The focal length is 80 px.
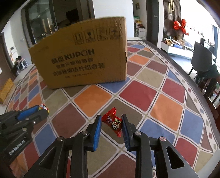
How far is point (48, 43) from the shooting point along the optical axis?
112 millimetres

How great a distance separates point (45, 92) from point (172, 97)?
363 mm

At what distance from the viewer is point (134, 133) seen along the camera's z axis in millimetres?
74

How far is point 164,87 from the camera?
0.18 m

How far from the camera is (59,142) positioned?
57 millimetres

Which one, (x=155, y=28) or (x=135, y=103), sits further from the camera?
(x=155, y=28)

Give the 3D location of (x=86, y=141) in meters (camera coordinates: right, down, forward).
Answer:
(-0.023, 0.043, 0.066)

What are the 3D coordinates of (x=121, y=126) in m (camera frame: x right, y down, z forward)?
(0.014, 0.041, 0.103)

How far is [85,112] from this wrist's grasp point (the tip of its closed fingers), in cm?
6.2

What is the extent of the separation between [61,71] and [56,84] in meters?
0.05

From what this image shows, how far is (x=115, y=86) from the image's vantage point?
20.0 cm

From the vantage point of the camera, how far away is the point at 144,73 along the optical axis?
0.742 feet

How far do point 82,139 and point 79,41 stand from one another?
0.15m

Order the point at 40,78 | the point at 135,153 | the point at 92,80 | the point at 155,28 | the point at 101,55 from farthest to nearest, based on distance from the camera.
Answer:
the point at 155,28 → the point at 40,78 → the point at 92,80 → the point at 101,55 → the point at 135,153

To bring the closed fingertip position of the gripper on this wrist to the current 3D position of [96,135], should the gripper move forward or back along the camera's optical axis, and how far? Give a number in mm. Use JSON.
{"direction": "back", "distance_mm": 53}

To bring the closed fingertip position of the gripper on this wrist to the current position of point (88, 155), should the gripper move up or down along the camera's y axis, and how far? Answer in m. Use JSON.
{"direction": "down", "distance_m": 0.061}

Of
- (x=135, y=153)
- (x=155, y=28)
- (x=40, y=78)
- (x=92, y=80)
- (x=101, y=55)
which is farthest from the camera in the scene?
(x=155, y=28)

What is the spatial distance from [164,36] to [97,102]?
2.66 metres

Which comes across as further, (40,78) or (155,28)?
(155,28)

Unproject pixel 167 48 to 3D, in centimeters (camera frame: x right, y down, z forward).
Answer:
(143.0, -118.5, 160.0)

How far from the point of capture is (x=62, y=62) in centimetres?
15.2

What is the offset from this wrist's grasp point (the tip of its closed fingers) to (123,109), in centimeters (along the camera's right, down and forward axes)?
(2.1, -0.7, 2.9)

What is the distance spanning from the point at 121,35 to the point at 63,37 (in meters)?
0.11

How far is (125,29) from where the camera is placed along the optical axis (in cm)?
11.2

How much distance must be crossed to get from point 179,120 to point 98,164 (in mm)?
170

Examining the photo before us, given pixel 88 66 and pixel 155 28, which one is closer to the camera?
pixel 88 66

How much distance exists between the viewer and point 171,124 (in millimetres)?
122
